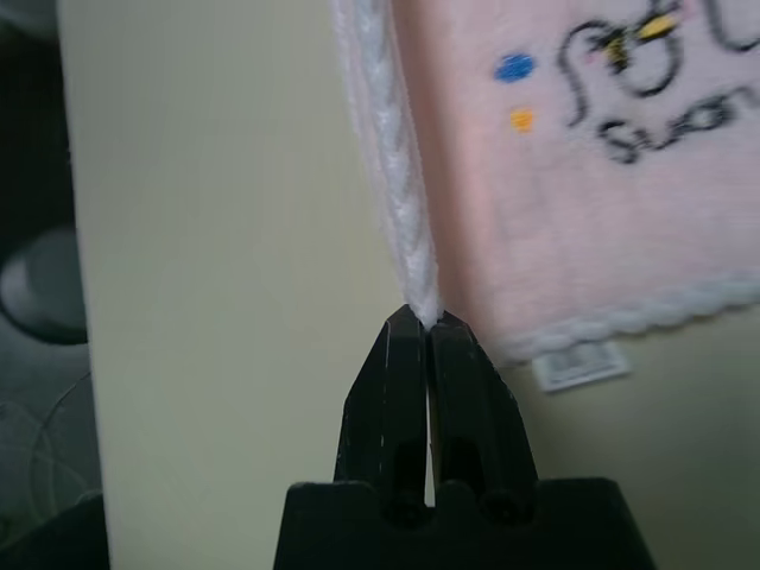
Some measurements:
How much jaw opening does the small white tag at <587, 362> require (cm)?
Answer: Around 1.1 centimeters, I'd say.
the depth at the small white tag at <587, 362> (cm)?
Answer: The camera is 13.5 centimeters from the small white tag at <587, 362>.
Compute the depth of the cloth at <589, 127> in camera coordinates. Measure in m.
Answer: It's roughly 0.138 meters from the lens.
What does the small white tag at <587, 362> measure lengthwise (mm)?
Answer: 25 millimeters, roughly.
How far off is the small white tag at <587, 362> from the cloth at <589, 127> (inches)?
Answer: Around 2.7 inches, point to point.
